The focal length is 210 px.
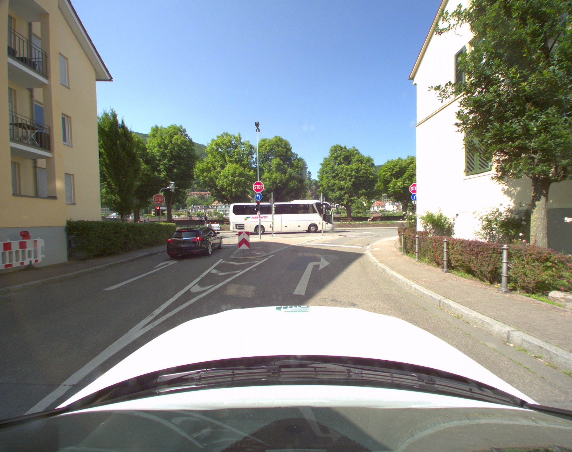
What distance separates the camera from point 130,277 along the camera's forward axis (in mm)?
6667

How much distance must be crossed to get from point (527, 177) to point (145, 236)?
1712 centimetres

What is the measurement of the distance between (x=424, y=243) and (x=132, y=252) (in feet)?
46.9

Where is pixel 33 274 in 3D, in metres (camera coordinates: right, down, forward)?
(-8.30, 1.58, 6.92)

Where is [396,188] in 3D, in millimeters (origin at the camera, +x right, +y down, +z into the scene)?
(19510, -6491, 39226)

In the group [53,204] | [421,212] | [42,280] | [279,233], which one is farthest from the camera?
[279,233]

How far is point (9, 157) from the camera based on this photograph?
705 cm

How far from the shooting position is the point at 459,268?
5483 millimetres

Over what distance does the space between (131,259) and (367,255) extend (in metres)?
10.8

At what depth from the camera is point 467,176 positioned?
8.72 m

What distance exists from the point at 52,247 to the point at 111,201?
37.7ft

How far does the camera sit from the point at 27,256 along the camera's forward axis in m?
7.51

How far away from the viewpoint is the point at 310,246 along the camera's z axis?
13190 millimetres

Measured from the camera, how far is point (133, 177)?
19213mm

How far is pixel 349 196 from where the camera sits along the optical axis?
37.8 metres

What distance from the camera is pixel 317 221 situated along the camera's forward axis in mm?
24631

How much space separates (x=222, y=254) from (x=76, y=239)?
5917 millimetres

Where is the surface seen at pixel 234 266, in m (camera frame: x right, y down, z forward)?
(-2.00, 1.48, 7.77)

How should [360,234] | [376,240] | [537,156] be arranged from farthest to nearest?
[360,234]
[376,240]
[537,156]

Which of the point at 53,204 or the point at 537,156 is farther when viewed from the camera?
the point at 53,204

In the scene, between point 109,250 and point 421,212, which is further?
point 421,212

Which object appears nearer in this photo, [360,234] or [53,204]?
[53,204]

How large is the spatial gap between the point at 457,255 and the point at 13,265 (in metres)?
13.1
